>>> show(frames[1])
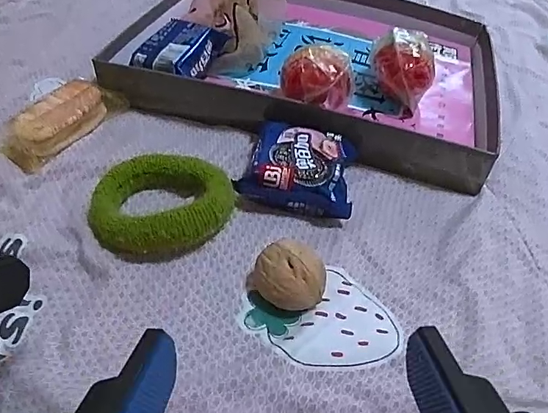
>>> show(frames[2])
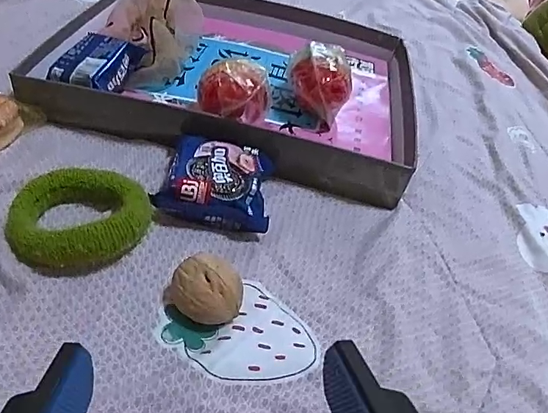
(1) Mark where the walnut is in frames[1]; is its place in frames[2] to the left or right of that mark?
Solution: Left
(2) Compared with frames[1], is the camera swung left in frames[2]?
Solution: No
